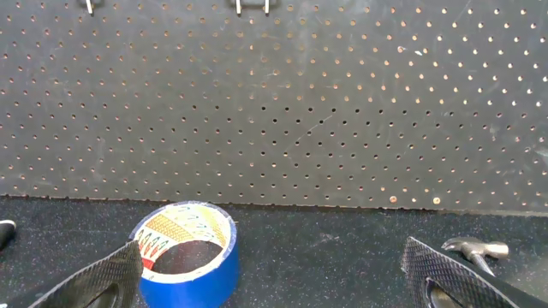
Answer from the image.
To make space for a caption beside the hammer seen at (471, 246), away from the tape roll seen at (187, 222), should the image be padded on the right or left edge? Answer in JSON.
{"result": "right"}
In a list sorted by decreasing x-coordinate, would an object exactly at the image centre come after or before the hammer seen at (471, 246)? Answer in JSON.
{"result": "after"}
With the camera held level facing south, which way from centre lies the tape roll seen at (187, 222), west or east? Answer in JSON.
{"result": "east"}
